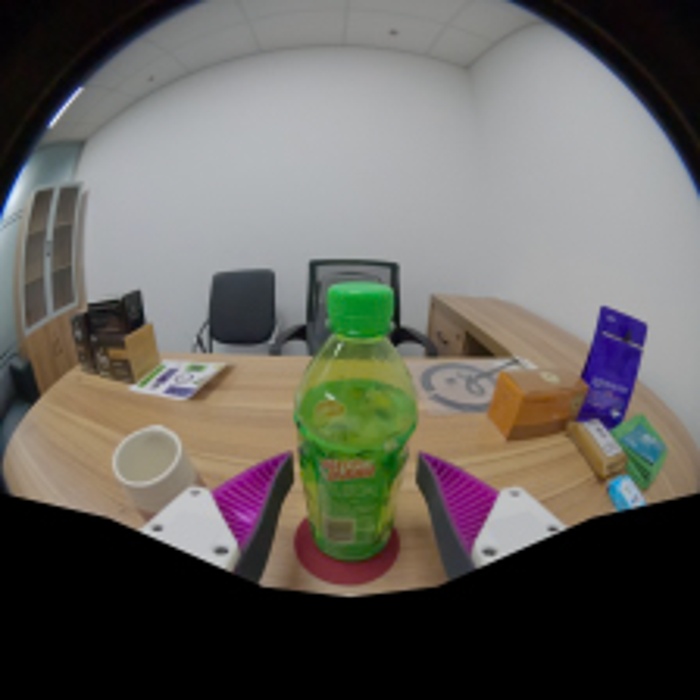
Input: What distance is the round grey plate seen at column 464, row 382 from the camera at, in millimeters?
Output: 461
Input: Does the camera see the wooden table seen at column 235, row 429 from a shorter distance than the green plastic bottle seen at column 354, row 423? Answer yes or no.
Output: No.
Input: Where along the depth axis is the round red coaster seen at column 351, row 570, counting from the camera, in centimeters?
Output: 16.1
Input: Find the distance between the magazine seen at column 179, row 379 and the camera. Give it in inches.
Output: 16.9
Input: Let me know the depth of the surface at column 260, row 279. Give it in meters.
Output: 1.282
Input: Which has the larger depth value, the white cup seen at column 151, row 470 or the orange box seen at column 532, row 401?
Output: orange box
